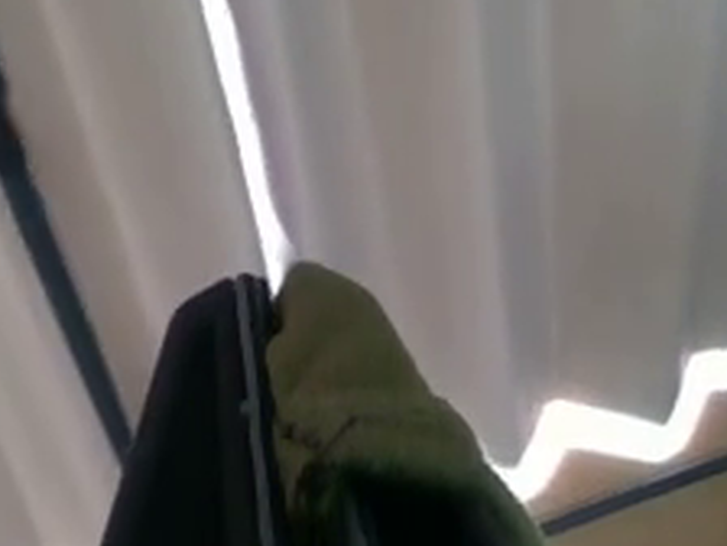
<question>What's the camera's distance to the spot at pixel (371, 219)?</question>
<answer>99.6 cm</answer>
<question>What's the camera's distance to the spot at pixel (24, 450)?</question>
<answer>104.4 cm</answer>
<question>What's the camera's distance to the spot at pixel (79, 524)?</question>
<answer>113.0 cm</answer>
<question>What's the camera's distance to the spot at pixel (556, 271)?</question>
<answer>110.5 cm</answer>
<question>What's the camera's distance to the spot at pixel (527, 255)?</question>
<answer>106.9 cm</answer>
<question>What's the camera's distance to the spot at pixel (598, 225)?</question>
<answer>107.9 cm</answer>
